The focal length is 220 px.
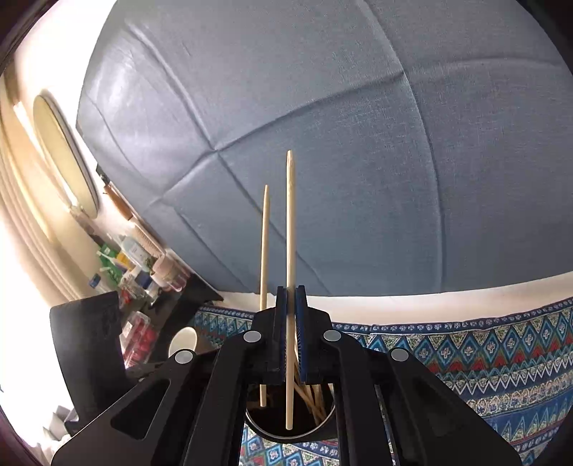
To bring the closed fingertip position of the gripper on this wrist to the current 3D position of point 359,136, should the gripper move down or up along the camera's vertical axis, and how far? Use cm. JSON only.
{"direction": "up", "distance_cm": 12.2}

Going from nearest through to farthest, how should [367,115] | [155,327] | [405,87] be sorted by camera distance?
[405,87], [367,115], [155,327]

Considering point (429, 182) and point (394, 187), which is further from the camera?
point (394, 187)

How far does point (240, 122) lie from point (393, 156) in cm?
14.6

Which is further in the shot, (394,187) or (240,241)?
(240,241)

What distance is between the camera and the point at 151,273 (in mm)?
593

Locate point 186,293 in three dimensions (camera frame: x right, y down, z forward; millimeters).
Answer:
(-282, 155, 562)

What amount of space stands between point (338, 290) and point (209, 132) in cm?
31.0

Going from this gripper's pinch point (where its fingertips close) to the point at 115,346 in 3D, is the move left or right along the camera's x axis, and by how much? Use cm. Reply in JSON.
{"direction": "left", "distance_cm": 17.6}

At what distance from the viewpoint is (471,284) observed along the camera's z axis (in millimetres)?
233

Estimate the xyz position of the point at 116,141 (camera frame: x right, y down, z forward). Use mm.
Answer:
(-306, -175, 280)

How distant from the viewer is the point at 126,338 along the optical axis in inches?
16.05

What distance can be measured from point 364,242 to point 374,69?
0.633ft

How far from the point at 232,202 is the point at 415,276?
0.274m

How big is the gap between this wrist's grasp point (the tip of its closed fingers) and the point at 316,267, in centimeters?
21.1

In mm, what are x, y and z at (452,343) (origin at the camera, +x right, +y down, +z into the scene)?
(236, 150, 220)

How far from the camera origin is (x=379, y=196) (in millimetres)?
201

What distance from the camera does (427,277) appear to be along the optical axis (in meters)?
0.259

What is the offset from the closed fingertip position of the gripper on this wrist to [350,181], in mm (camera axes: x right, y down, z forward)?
(60, -91, 73)

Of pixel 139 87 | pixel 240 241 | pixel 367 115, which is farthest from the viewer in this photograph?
pixel 240 241

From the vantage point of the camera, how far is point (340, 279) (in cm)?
33.7

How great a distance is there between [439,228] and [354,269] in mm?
140

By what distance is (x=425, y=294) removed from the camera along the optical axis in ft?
0.952

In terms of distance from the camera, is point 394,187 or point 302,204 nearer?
point 394,187

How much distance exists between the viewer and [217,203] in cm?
30.4

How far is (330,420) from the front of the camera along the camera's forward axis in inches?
4.89

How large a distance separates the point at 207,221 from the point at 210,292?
0.346 meters
